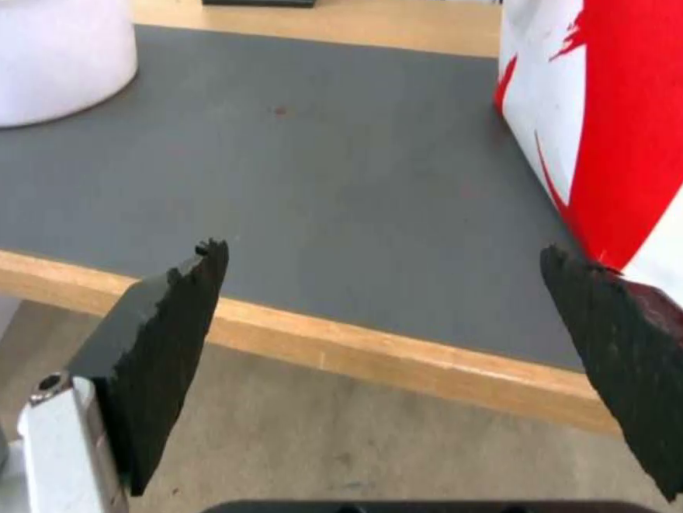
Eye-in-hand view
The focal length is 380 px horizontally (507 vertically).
the bag at [639, 90] depth value: 182 mm
depth separation pixel [24, 232] to pixel [284, 447]: 735 mm
lens-to-pixel [452, 165] distance: 337 mm
pixel [308, 42] depth estimate: 543 mm
farthest of pixel [570, 441] and pixel [60, 114]: Pixel [570, 441]
pixel [386, 363] camera range: 220 mm
d(pixel [570, 441], the bag at [639, 90]): 1080 mm
